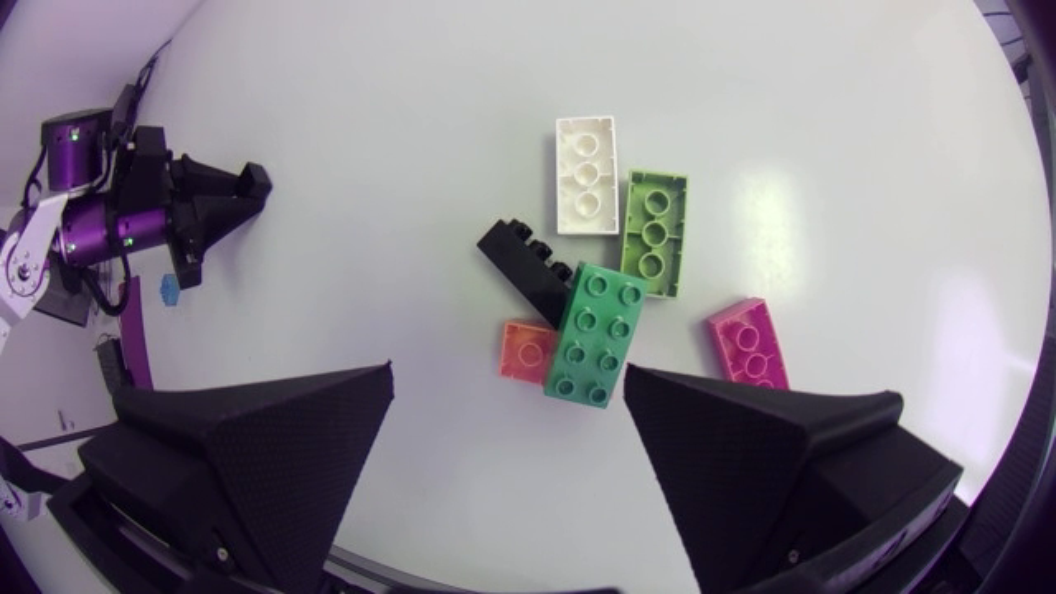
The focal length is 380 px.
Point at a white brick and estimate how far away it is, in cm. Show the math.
Location: (588, 169)
Opposite edges: (556, 177), (617, 175)
Apparent size = √((617 - 556)² + (177 - 175)²) = 61 px
Real size ≈ 3.2 cm
Depth = focal length · real size / apparent size = 380 · 3.2 / 61 = 19.9 cm
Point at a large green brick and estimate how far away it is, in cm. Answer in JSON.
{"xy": [598, 335], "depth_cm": 16.2}
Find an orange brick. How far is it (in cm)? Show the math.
Location: (528, 348)
Opposite edges: (517, 380), (531, 323)
Apparent size = √((531 - 517)² + (380 - 323)²) = 59 px
Real size ≈ 3.3 cm
Depth = focal length · real size / apparent size = 380 · 3.3 / 59 = 21.3 cm
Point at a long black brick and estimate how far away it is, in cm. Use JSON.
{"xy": [527, 269], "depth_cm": 18.5}
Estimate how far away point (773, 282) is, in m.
0.176
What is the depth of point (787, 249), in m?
0.172
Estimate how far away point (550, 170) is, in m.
0.212
